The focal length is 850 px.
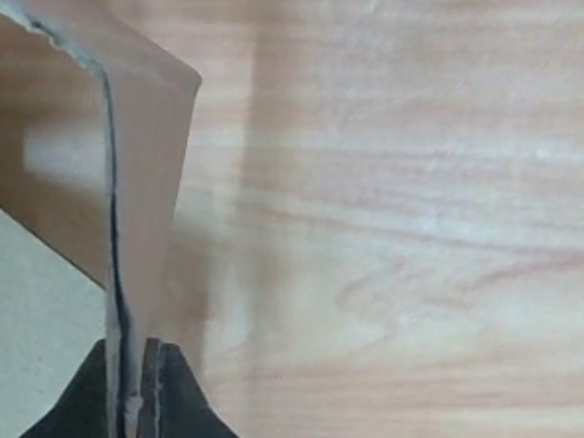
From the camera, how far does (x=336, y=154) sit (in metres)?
0.189

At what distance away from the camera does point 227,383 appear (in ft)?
0.661

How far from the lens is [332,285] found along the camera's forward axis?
196 millimetres

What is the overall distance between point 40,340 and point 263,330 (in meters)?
0.054

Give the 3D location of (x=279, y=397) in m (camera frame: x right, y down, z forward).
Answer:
(-0.004, 0.042, 0.203)

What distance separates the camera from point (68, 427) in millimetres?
98

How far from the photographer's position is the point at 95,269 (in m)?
0.194

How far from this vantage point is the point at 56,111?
18.5 centimetres

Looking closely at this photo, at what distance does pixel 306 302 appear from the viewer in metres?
0.197

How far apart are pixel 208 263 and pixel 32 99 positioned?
5.4 cm

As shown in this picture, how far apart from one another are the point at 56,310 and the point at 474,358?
0.097 m

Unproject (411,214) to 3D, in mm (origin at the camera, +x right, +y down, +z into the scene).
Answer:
(25, -1, 192)

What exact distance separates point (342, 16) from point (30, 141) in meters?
0.073

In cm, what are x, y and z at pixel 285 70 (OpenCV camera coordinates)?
(-0.2, -3.1, 18.4)

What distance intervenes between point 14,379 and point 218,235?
63 millimetres

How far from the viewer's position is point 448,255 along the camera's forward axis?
195 mm

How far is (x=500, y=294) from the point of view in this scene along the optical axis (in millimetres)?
197
